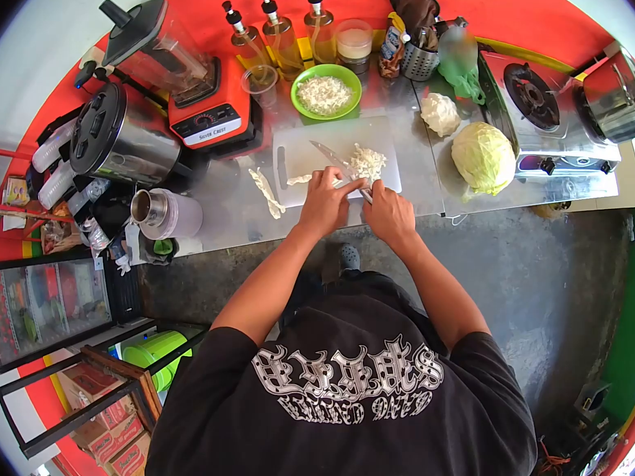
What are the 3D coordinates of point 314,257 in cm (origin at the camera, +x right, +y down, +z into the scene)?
(-1.6, 10.7, 135.8)

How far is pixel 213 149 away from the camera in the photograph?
68.0cm

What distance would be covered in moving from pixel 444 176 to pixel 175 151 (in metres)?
0.72

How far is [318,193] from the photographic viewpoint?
0.50m

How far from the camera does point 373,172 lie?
576 mm

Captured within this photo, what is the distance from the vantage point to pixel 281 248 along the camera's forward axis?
0.45 meters

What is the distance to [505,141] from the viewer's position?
17.29 inches

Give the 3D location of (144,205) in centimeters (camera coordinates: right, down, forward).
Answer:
(-40.4, -7.6, 48.0)

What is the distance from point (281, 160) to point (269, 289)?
0.36 m

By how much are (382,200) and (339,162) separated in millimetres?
152

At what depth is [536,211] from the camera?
1.19 m

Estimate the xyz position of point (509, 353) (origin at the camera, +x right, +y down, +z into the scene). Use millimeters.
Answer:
(1336, 807, 1228)

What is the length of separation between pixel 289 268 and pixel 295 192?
243 mm

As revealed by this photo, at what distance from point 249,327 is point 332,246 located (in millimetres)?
1033

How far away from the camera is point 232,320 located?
1.151 ft

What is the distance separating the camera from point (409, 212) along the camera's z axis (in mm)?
465

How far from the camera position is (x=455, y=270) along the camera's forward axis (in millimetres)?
1321

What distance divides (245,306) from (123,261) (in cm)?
79.0
